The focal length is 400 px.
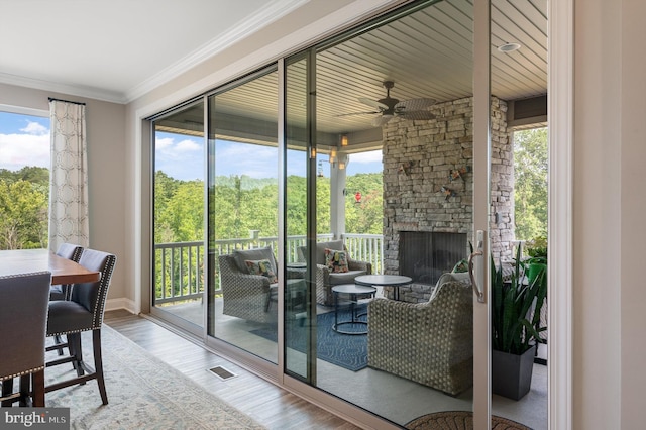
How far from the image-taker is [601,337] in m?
1.50

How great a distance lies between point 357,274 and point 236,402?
120cm

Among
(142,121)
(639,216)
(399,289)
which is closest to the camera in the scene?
(639,216)

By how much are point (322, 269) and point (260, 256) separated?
2.53 feet

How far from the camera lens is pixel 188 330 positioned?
168 inches

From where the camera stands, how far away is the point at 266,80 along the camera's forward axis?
3240mm

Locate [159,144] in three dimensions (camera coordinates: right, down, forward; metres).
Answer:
(-2.00, -0.86, 4.95)

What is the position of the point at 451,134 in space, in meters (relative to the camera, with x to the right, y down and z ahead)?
(0.63, -0.39, 1.97)

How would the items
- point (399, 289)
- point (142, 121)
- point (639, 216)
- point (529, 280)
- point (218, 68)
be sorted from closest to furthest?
point (639, 216), point (529, 280), point (399, 289), point (218, 68), point (142, 121)

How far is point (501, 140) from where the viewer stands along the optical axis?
1848mm

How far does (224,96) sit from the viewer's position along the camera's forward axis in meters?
3.76

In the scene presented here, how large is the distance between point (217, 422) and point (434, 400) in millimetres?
1275

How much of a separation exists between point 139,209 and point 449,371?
14.0 ft

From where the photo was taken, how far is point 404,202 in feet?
7.13

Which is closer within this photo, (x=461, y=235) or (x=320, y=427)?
(x=461, y=235)

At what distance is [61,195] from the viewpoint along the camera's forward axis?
4789mm

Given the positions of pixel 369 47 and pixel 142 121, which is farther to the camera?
pixel 142 121

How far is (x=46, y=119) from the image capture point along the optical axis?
4.99 m

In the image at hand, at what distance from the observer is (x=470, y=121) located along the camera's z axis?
6.26 feet

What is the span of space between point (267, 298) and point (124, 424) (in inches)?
49.2

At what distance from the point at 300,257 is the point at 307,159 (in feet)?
2.30

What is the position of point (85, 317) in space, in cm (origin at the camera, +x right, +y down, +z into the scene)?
(-147, 63, 250)
